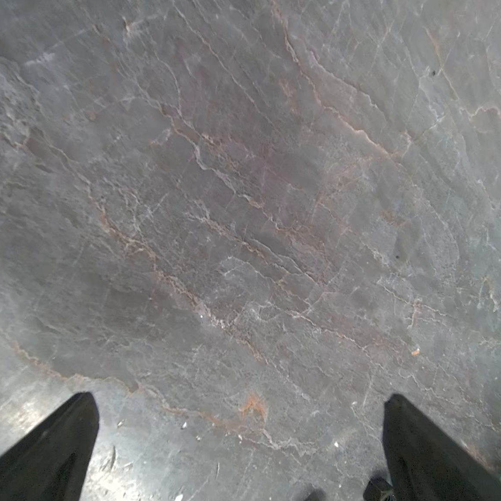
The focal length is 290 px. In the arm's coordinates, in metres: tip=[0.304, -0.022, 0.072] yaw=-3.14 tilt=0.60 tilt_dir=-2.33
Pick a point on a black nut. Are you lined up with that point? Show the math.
Black nut: at (380, 494)
Where the gripper would land if lowered straight down: (185, 346)
Offset right in the picture ≈ 0.133 m
Offset up in the picture ≈ -0.116 m
Picture right, in the arm's axes = (cos(yaw), sin(yaw)) = (cos(-3.14), sin(-3.14)) = (-1.000, -0.002)
Picture up, in the arm's axes = (-sin(yaw), cos(yaw)) = (0.002, -1.000)
Move = offset right * picture right + offset up * picture up = 0.133 * (-1.000, -0.002) + (-0.116) * (0.002, -1.000) = (-0.133, 0.116) m
Goal = tip + move = (0.304, -0.022) + (-0.133, 0.116) = (0.171, 0.094) m
Length of the move = sqrt((-0.133)^2 + 0.116^2) = 0.176 m
Lined up (within 0.02 m)? 0.176 >= 0.02, so no
